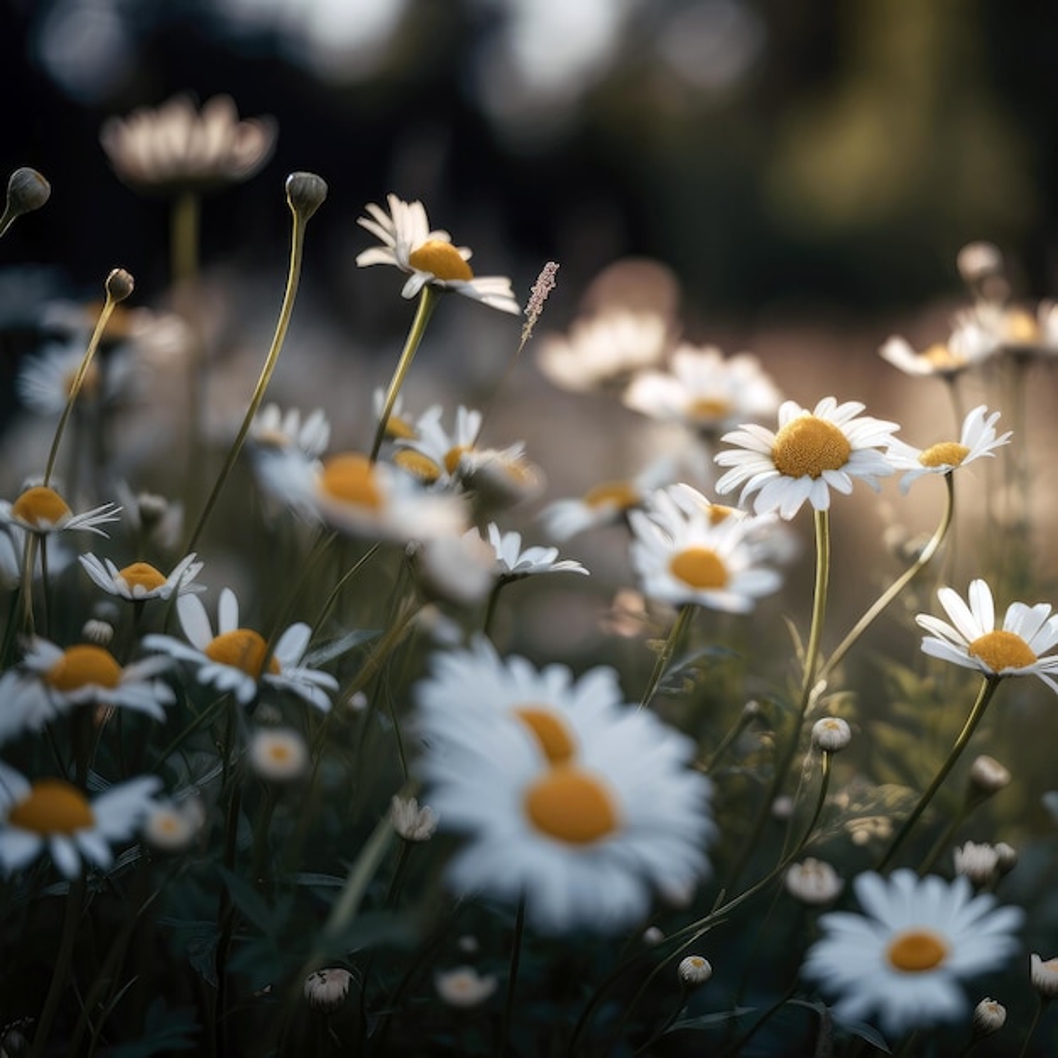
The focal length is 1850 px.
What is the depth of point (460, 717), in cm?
30.4
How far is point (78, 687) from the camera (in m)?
0.350
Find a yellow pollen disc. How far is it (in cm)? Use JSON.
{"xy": [572, 807], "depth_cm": 30.2}
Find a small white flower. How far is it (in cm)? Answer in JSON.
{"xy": [910, 948], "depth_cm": 34.0}
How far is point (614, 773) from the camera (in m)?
0.315
